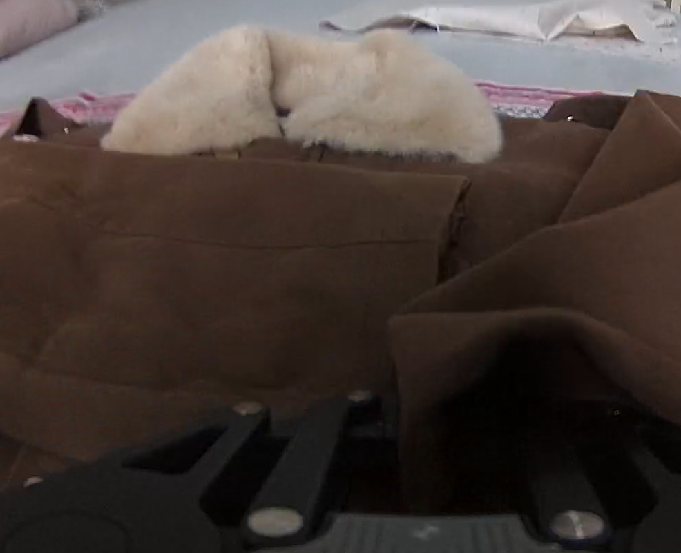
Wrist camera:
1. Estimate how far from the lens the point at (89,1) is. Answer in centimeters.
About 121.8cm.
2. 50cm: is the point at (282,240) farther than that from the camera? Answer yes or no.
No.
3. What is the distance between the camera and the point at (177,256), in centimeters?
About 21.8cm.
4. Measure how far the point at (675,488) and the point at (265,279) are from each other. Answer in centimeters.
About 16.5cm.
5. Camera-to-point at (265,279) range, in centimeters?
About 20.0cm.
